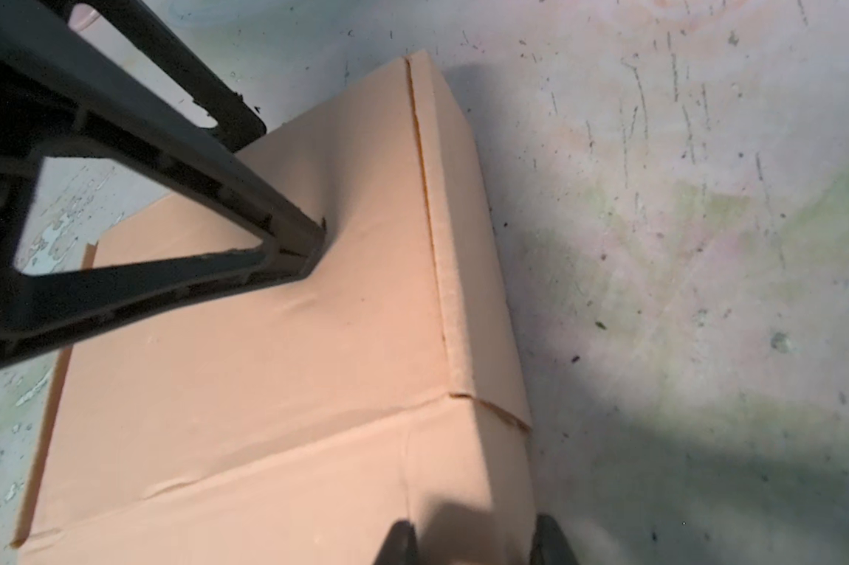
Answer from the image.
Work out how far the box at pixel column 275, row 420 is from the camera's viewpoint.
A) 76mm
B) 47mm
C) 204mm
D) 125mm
D) 125mm
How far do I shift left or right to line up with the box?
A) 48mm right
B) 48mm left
B) 48mm left
